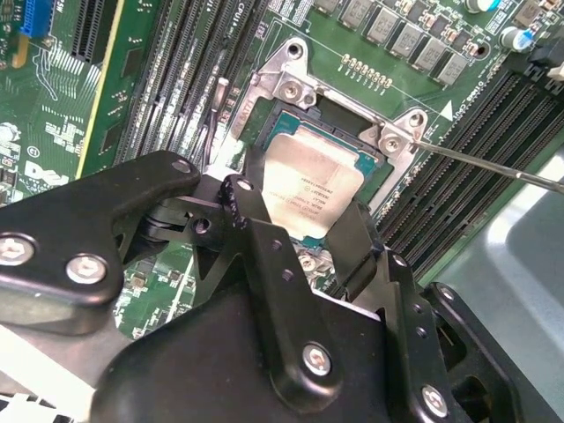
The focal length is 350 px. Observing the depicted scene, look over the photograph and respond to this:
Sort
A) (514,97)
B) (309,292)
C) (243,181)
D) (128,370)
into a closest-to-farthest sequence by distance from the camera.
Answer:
1. (128,370)
2. (309,292)
3. (243,181)
4. (514,97)

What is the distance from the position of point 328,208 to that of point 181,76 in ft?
0.266

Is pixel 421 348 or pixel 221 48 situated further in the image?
pixel 221 48

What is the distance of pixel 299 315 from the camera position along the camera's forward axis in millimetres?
68

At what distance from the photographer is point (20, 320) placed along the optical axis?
5.4 cm

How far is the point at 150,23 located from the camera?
119 mm

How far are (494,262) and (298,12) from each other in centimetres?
13.7

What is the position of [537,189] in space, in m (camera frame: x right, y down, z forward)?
(0.116, -0.009, 0.156)

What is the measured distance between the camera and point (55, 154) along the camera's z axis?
15.3 centimetres

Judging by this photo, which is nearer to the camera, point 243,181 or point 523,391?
point 523,391

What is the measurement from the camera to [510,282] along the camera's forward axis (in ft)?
0.485

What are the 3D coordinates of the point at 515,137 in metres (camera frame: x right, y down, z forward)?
(0.097, -0.030, 0.143)

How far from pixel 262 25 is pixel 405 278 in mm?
101

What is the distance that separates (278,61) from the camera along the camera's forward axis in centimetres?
13.1

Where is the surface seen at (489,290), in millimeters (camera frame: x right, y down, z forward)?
(94, 36, 155)

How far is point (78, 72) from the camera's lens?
0.135 metres

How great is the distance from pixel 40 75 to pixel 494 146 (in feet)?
0.617

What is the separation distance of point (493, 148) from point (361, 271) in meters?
0.082

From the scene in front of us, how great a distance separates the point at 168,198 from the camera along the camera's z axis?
0.318 ft

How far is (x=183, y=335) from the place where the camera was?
0.199 ft

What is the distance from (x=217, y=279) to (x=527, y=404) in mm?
82

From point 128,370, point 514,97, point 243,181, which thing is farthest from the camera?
point 514,97
